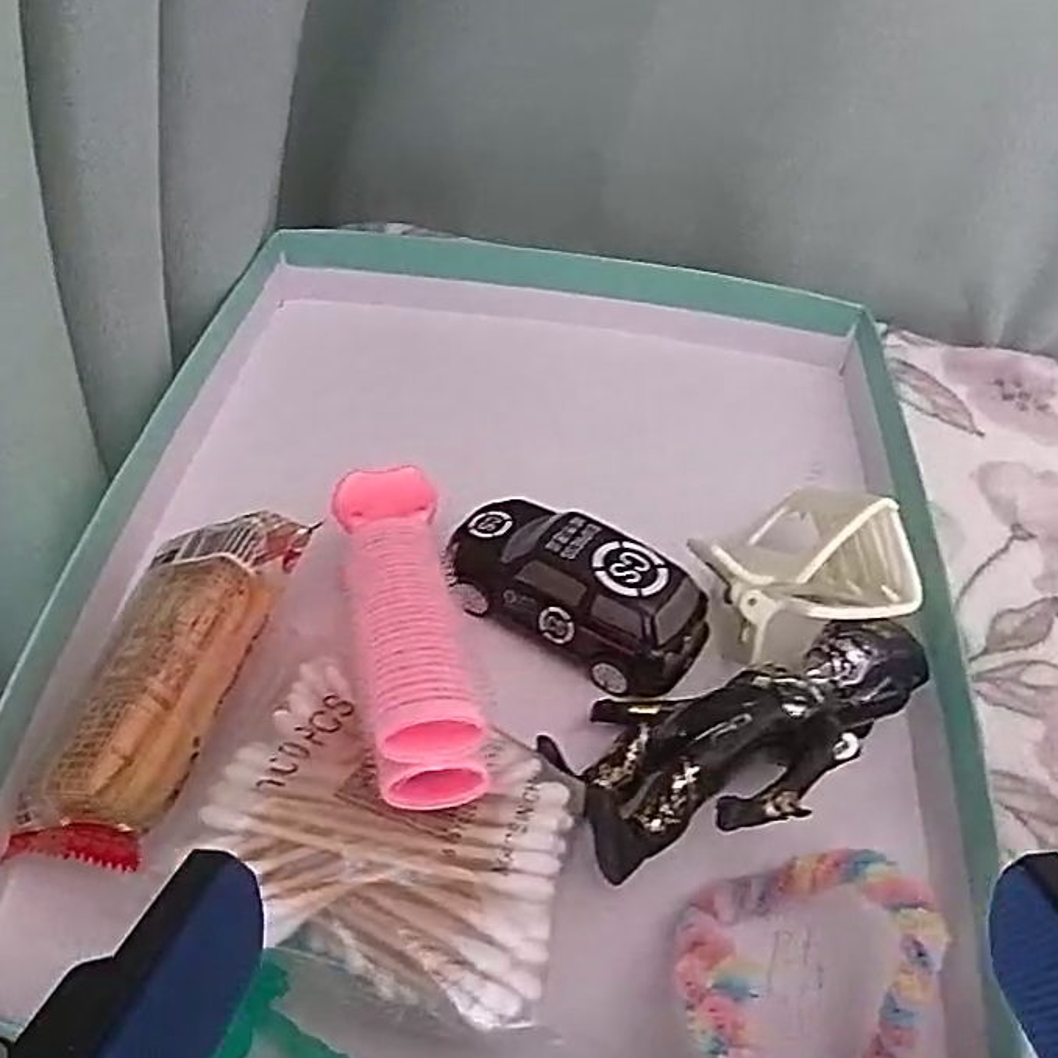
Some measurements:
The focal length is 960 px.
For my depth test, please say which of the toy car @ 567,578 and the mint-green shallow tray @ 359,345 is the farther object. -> mint-green shallow tray
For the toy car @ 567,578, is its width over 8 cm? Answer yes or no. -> No.
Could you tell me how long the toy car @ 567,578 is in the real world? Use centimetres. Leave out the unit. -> 7.1
